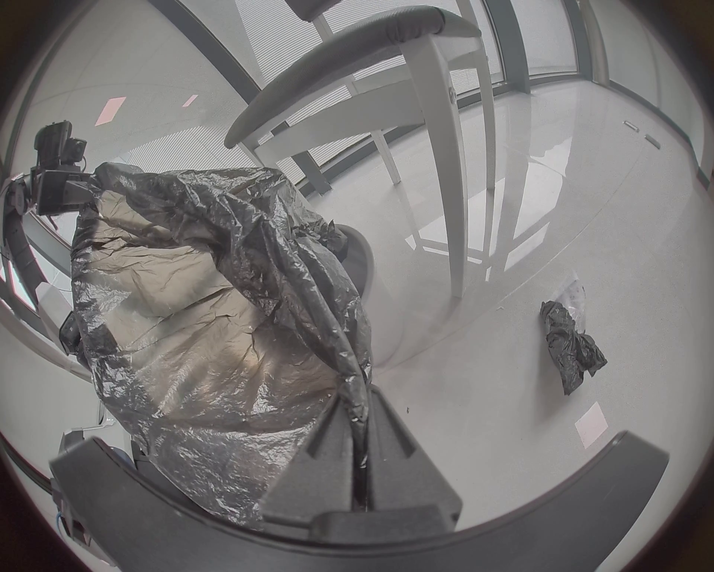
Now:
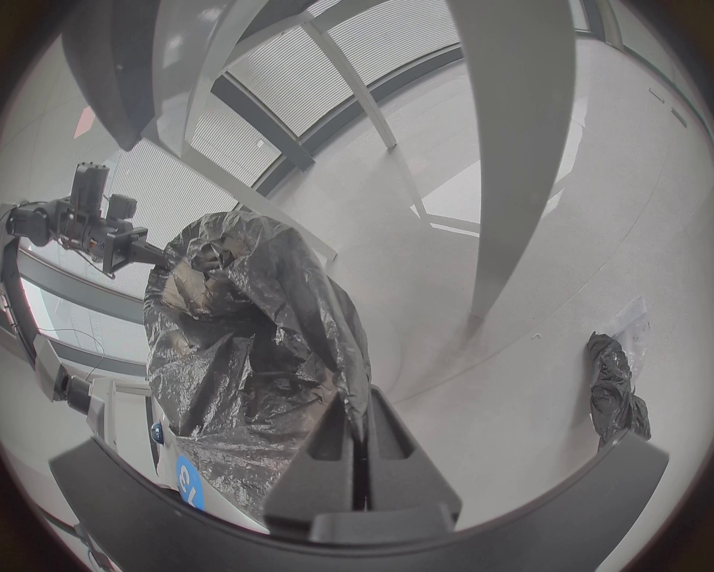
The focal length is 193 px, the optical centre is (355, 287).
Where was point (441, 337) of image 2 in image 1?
[431, 312]
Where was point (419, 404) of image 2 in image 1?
[417, 362]
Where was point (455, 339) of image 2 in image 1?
[441, 313]
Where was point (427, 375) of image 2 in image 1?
[422, 340]
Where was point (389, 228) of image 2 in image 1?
[394, 240]
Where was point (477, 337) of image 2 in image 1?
[457, 310]
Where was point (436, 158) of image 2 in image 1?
[429, 193]
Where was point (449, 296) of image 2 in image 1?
[436, 285]
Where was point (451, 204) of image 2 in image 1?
[439, 225]
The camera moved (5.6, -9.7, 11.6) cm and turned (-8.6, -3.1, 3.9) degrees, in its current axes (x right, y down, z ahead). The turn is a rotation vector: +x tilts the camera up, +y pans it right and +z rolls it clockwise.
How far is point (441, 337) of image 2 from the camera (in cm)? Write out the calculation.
Match in image 1: (431, 312)
Lens distortion: small
Corrected for the turn = (431, 312) rotated by (8.6, 3.1, -3.9) degrees = (443, 277)
Shift in y = 277 − 337 = -60 px
Pixels from centre = 277 − 287 = -10 px
Depth = (focal length × move down − pixels from centre × move ahead) ÷ shift = (193 × (-9.7) − (-10) × 11.6) ÷ (-60) = (-1872.1 − (-116)) ÷ (-60) = -1756.1 ÷ (-60) = 29.3 cm
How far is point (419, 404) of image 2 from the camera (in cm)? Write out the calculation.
Match in image 1: (417, 362)
Lens distortion: too large to triangulate
Estimated depth ≈ 26.9 cm
